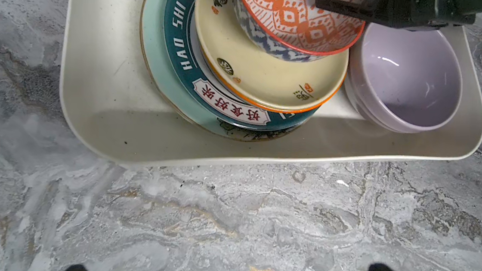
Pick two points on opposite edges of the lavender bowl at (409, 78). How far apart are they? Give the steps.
True size ≈ 11.5 cm
Opposite edges: (348, 74), (462, 86)
Size in the image = √((462 − 348)² + (86 − 74)²) = 115 px
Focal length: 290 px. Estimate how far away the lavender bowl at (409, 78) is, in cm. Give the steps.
Distance from the camera = focal length × true size / size in the image = 290 × 11.5 / 115 = 29.0 cm
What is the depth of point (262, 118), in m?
0.259
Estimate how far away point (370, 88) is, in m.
0.263
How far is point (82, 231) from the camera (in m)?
0.235
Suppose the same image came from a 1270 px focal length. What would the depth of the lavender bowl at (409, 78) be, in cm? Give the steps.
Distance from the camera = focal length × true size / size in the image = 1270 × 11.5 / 115 = 127.0 cm
